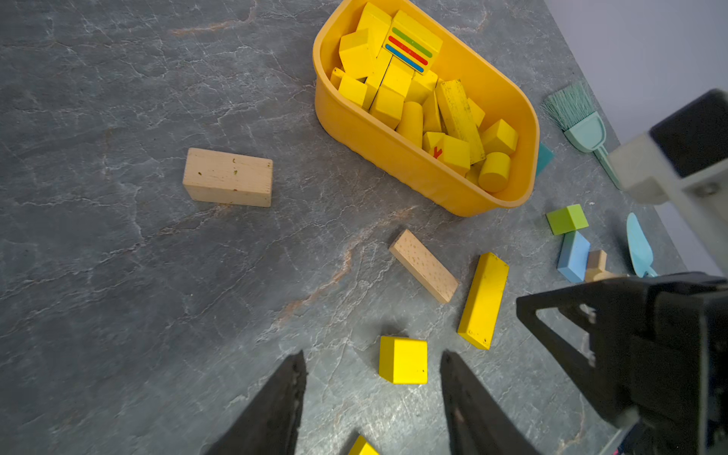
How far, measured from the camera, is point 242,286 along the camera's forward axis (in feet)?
0.670

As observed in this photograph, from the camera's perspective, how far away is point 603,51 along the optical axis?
19.81 inches

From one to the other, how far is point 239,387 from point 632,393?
0.220 metres

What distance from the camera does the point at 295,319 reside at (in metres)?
0.211

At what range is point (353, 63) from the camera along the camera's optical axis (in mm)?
255

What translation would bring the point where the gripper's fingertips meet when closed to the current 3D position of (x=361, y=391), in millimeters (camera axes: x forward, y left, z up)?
(118, 4, -80)

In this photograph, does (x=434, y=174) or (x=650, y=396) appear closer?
(x=650, y=396)

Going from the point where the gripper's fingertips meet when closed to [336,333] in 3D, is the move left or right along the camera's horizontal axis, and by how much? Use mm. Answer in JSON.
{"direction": "left", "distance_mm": 26}

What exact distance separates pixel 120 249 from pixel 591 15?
32.21 inches

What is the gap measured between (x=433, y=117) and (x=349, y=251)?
0.163 meters

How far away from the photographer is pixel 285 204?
23.4 cm

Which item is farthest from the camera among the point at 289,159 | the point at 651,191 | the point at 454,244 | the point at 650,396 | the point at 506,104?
the point at 506,104

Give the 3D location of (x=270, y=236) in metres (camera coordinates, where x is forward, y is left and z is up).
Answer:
(0.222, 0.084, -0.010)

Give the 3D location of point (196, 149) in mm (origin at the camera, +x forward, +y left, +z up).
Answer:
(193, 128, 52)

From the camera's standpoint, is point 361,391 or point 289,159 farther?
point 289,159

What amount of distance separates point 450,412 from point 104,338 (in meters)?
0.218

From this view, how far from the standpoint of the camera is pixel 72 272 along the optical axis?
0.172 meters

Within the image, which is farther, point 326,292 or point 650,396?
point 326,292

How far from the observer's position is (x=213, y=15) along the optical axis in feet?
0.862

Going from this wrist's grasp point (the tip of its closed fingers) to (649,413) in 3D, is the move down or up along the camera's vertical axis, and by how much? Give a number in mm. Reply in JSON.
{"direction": "down", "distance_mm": 18}

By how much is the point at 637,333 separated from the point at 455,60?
293mm

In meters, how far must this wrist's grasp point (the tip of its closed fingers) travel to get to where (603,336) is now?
0.107

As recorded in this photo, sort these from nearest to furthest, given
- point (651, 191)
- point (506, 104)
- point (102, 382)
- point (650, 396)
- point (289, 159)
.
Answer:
point (650, 396)
point (651, 191)
point (102, 382)
point (289, 159)
point (506, 104)

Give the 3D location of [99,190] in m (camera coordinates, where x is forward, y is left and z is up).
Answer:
(0.189, 0.199, 0.024)

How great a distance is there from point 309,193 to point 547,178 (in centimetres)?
35.3

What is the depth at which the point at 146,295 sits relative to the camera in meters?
0.182

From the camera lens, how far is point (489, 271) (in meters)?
0.271
